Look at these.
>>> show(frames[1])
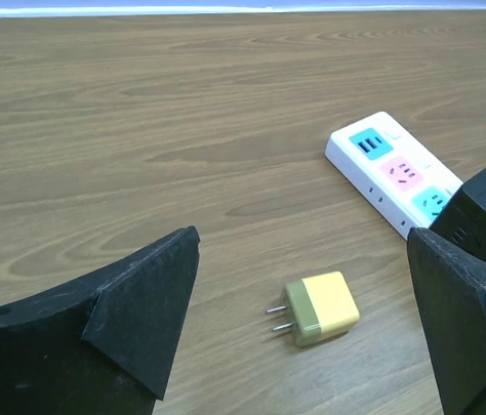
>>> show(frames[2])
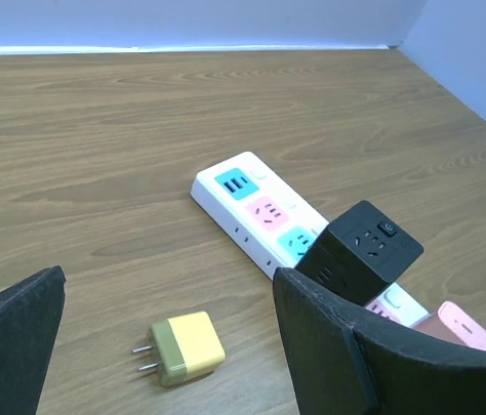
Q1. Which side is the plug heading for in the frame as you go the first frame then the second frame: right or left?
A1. left

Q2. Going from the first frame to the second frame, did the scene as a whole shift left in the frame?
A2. yes

